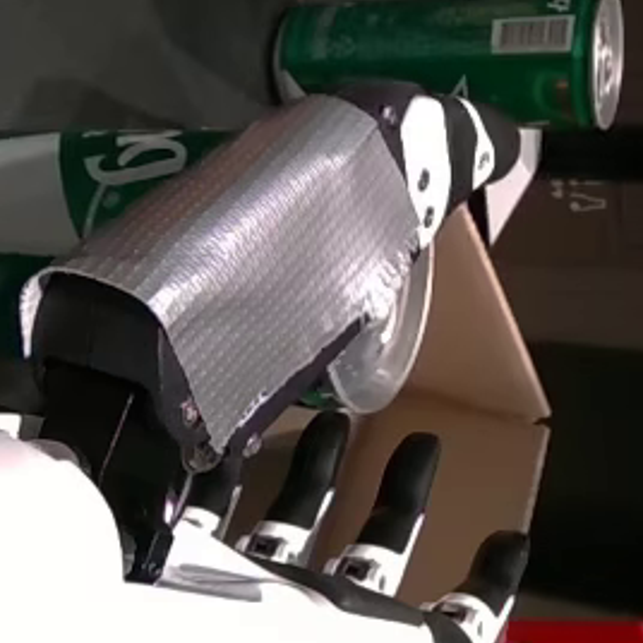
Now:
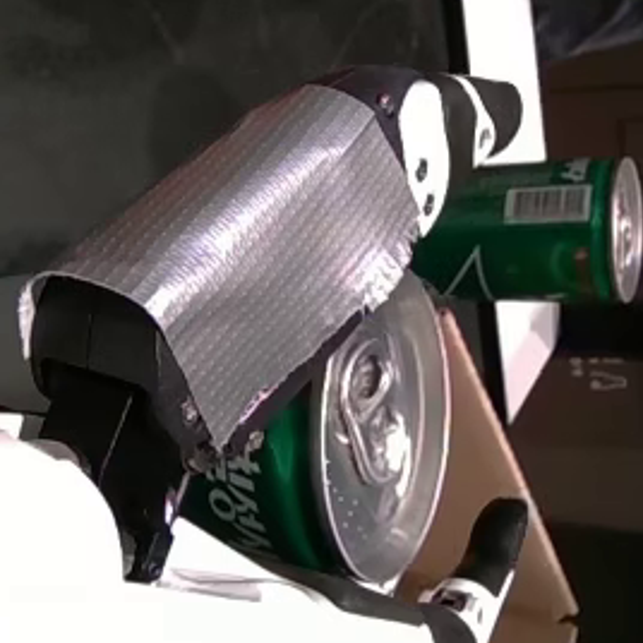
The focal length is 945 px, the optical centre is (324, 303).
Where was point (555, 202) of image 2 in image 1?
[539, 33]
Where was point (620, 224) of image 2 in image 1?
[601, 53]
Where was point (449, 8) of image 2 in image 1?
out of view
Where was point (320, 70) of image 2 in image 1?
out of view
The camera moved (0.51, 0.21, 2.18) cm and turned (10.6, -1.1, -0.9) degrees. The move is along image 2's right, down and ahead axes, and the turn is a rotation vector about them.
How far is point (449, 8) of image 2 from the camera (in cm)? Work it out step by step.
Match in image 1: out of view, so can't triangulate
Depth by eye ≈ 53.4 cm
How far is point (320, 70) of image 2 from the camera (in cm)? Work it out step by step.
Match in image 1: out of view, so can't triangulate
Depth by eye ≈ 40.1 cm
